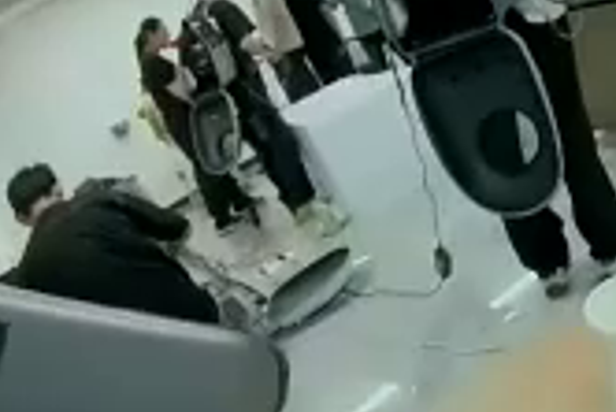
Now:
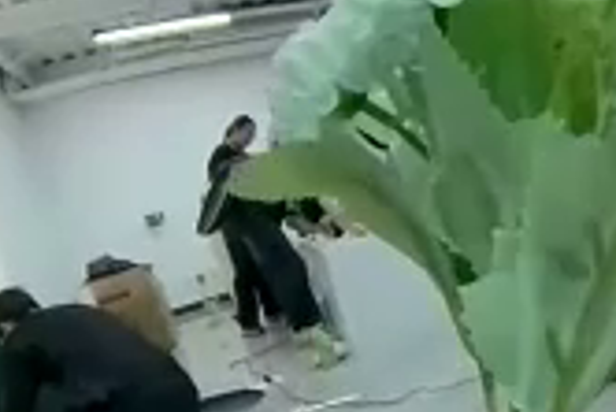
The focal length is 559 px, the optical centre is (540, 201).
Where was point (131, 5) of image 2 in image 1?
out of view
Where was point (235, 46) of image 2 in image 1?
out of view
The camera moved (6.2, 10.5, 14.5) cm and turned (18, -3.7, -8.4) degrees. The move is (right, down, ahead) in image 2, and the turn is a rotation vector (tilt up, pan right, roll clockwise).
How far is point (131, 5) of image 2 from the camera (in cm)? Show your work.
Match in image 1: out of view, so can't triangulate
Estimated depth ≈ 386.7 cm
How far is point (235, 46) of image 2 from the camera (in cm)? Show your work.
Match in image 1: out of view, so can't triangulate
Estimated depth ≈ 477.9 cm
